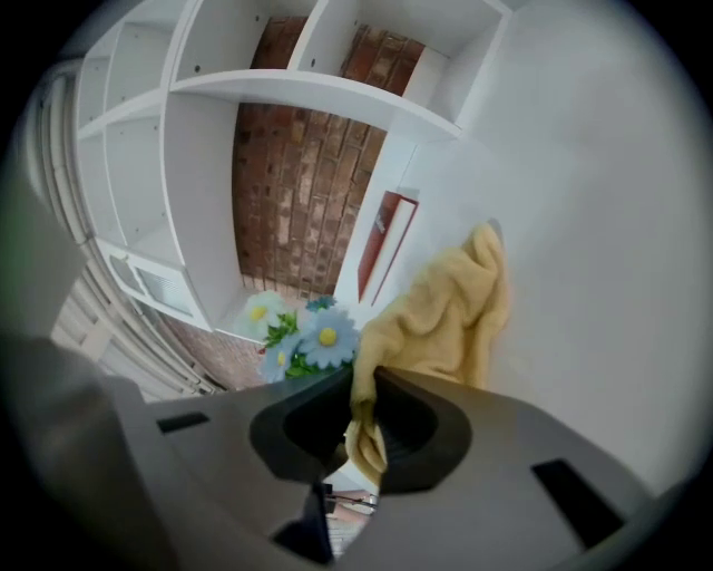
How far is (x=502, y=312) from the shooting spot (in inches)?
4.37

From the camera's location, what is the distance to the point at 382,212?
15.08 inches

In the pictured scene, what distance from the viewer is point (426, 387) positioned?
0.238 feet

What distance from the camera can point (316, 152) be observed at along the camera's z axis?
0.430m

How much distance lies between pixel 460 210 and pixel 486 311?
120 millimetres

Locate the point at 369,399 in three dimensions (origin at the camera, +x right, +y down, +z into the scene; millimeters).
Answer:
(4, 71, 93)

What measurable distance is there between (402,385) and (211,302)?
2.211 ft

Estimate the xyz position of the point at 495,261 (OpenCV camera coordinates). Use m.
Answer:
(0.112, -0.019, 0.121)

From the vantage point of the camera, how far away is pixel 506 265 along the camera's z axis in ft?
0.384

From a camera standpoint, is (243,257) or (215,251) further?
(243,257)

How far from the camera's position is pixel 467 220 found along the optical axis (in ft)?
0.514

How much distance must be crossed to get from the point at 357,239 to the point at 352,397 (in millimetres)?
494

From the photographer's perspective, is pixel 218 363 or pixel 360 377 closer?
pixel 360 377

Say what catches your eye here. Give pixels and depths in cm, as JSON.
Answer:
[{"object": "yellow cloth", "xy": [446, 312], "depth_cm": 12.0}]

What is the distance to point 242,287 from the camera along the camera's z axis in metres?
0.684

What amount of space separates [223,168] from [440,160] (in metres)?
0.562

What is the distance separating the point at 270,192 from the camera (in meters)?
0.502

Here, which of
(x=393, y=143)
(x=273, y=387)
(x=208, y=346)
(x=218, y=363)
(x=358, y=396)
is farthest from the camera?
(x=218, y=363)
